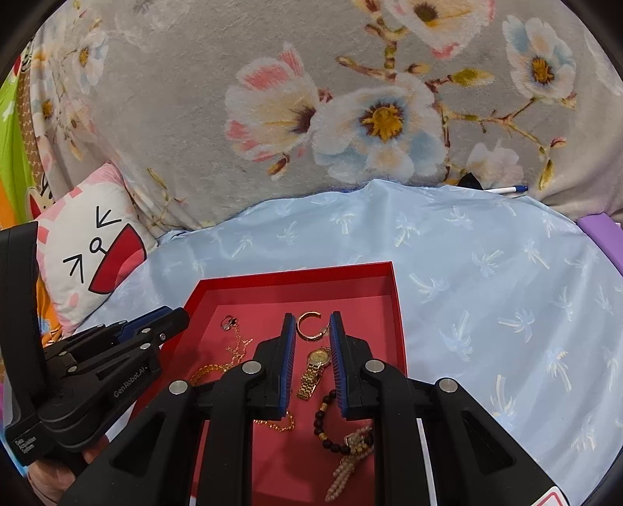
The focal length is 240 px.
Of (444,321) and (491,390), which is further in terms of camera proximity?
(444,321)

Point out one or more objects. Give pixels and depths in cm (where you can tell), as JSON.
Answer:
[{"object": "gold watch", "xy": [314, 372], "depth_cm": 20.4}, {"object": "dark bead bracelet", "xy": [325, 422]}]

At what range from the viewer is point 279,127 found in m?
0.347

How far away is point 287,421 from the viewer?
0.586ft

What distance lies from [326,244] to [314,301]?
0.298ft

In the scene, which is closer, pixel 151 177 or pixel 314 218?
pixel 314 218

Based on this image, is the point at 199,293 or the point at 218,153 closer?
the point at 199,293

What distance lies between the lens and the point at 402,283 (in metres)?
0.268

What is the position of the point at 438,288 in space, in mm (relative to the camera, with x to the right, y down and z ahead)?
(142, 30, 246)

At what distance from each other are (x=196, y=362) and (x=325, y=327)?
6.34 inches

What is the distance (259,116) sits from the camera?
332mm

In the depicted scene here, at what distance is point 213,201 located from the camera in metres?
0.483

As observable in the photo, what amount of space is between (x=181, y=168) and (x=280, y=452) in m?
0.505

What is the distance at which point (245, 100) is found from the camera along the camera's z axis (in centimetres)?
30.9

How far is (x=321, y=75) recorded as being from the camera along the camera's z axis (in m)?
0.269

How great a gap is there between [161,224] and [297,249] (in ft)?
1.471

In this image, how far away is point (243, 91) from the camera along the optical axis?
0.977ft

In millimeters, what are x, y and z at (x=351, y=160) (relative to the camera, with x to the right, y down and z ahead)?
(66, -171, 381)
